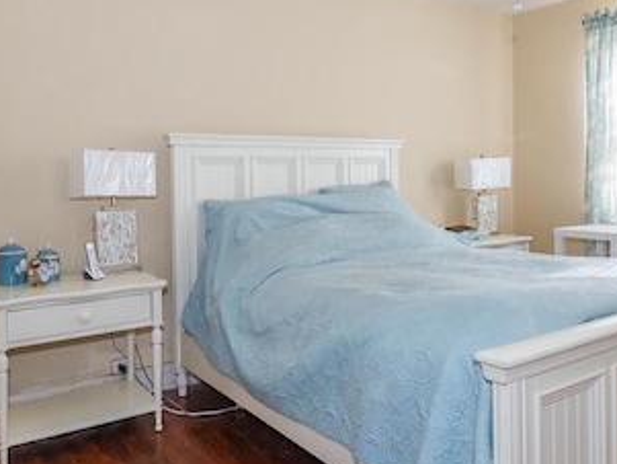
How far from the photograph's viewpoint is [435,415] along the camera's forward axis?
1.52m

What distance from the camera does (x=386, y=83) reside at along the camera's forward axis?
13.5 ft

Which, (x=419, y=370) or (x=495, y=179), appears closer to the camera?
(x=419, y=370)

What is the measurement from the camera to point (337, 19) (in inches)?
151

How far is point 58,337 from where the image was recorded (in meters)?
2.50

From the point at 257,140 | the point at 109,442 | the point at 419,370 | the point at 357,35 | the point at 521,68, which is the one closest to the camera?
the point at 419,370

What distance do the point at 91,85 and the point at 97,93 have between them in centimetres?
5

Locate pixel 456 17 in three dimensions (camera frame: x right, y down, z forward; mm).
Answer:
(1095, -1592, 4435)

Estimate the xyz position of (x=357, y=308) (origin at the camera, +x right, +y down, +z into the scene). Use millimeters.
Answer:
(157, 243, 1938)

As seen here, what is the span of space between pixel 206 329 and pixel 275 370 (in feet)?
2.48

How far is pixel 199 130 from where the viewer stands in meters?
3.34

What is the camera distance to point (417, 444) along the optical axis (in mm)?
1572

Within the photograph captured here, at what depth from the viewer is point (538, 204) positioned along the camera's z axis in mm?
4669

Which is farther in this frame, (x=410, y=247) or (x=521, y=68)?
(x=521, y=68)

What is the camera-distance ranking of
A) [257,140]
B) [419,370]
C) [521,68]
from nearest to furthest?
[419,370] < [257,140] < [521,68]

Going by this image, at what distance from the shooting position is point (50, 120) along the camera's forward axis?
2894 millimetres

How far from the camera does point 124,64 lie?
3.08 m

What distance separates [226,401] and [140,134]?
1.43 m

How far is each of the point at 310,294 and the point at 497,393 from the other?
0.90 meters

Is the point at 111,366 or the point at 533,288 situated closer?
the point at 533,288

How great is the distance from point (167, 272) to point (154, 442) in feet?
3.03

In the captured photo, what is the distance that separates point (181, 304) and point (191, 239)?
1.12 ft

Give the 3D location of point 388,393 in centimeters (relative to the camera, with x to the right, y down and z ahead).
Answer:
(22, 44, 167)
